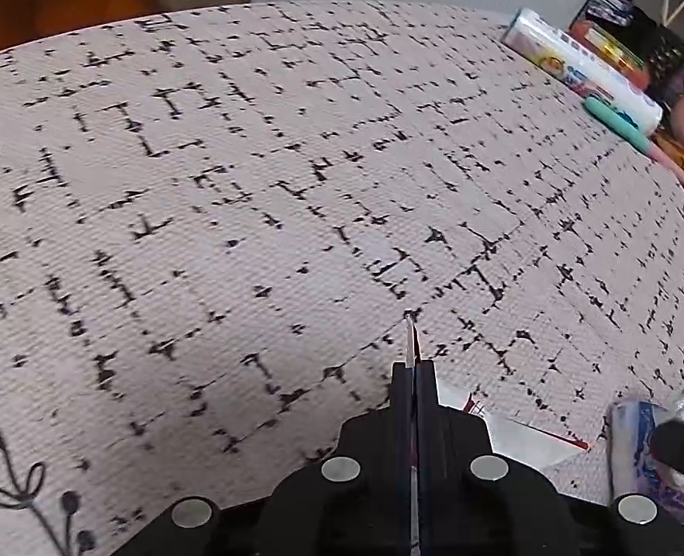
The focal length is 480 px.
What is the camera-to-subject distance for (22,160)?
0.539 ft

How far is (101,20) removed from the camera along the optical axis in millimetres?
448

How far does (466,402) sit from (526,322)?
6.1 centimetres

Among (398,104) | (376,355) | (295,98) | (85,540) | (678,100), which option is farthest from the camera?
(678,100)

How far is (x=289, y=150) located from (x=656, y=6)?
85.8 cm

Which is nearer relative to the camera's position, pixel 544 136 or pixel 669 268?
pixel 669 268

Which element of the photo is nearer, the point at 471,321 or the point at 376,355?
the point at 376,355

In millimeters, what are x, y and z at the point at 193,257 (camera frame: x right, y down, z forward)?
(-55, -7, 172)

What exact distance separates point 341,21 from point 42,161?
258 mm

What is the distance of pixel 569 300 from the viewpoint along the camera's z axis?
0.237 m

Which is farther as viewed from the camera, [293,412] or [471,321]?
[471,321]

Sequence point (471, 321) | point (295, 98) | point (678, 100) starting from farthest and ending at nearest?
point (678, 100)
point (295, 98)
point (471, 321)

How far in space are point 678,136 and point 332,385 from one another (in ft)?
2.238

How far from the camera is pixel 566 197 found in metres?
0.300

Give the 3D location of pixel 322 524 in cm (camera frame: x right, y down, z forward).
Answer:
(-0.4, 3.9, 6.9)

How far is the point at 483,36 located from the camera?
1.456 ft

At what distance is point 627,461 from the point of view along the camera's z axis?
0.550 ft

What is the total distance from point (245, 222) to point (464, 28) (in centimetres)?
37.8

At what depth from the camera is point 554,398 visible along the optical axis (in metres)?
0.192

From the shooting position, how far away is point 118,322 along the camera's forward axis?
14.7cm

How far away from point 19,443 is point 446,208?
0.217 metres

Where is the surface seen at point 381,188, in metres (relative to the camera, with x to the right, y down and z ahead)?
(0.019, -0.044, 0.232)

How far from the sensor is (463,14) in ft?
1.545
